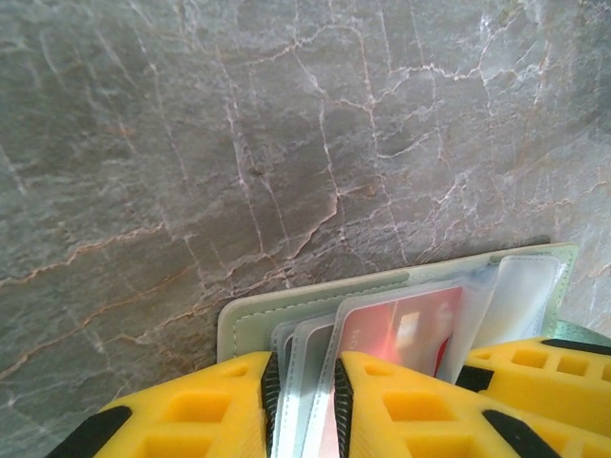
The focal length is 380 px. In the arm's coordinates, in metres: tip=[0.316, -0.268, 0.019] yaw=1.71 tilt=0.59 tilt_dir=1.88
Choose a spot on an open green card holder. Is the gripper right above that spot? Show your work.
Open green card holder: at (250, 322)
Going straight down, the gripper lands at: (305, 368)
Gap right in the picture ~ -0.011 m
Gap up in the picture ~ 0.014 m
Picture right, in the arm's axes = (cos(yaw), sin(yaw)) = (cos(1.71), sin(1.71)) = (-0.139, 0.990)
Picture up, in the arm's axes = (-sin(yaw), cos(yaw)) = (-0.990, -0.139)
Move = gap right * picture right + gap up * picture up = -0.011 * (-0.139, 0.990) + 0.014 * (-0.990, -0.139) = (-0.012, -0.013) m
Target = tip + move = (0.316, -0.268) + (-0.012, -0.013) = (0.304, -0.281) m
Distance to move = sqrt((-0.012)**2 + (-0.013)**2) = 0.018 m
Lined up (within 0.02 m)? 0.018 < 0.02, so yes
